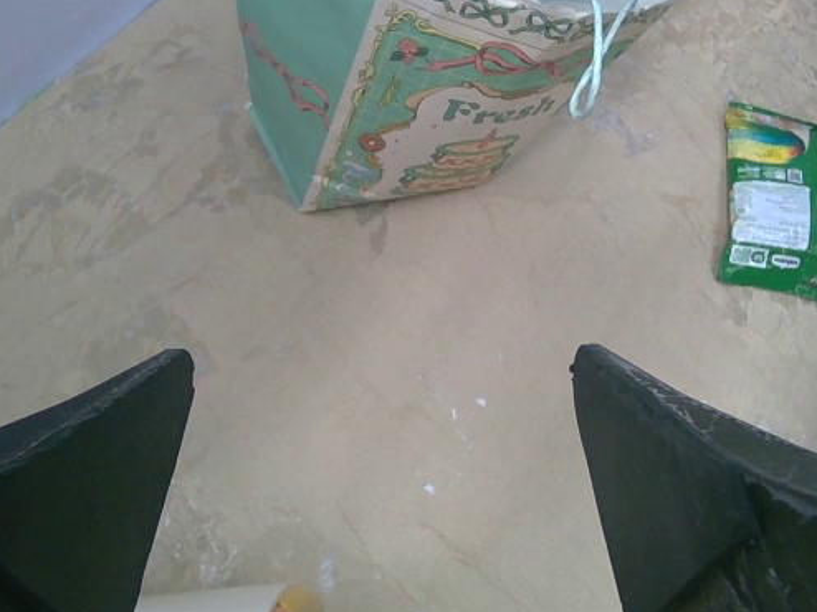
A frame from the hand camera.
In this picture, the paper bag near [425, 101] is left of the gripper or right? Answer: Right.
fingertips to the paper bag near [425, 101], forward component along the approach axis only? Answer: Approximately 25.5 cm.
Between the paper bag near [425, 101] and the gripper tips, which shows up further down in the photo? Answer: The gripper tips.
